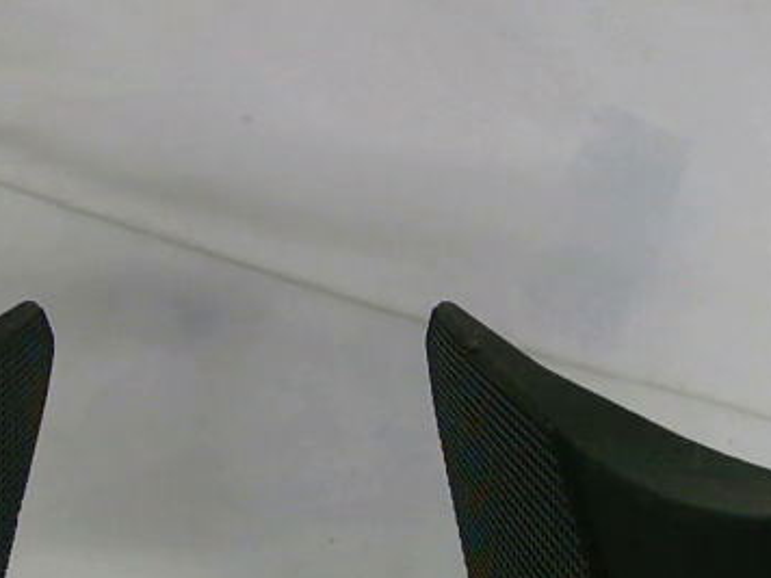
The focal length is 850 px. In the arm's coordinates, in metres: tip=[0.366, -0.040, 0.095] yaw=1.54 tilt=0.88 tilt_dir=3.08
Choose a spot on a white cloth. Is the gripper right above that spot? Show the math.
White cloth: at (252, 59)
Going straight down, the gripper lands at: (234, 287)
Offset right in the picture ≈ 0.005 m
Offset up in the picture ≈ 0.060 m
Picture right, in the arm's axes = (cos(yaw), sin(yaw)) = (cos(1.54), sin(1.54)) = (0.031, 1.000)
Picture up, in the arm's axes = (-sin(yaw), cos(yaw)) = (-1.000, 0.031)
Move = offset right * picture right + offset up * picture up = 0.005 * (0.031, 1.000) + 0.060 * (-1.000, 0.031) = (-0.060, 0.007) m
Goal = tip + move = (0.366, -0.040) + (-0.060, 0.007) = (0.306, -0.033) m
Distance to move = sqrt((-0.060)^2 + 0.007^2) = 0.060 m
Lined up (within 0.02 m)? 0.060 >= 0.02, so no
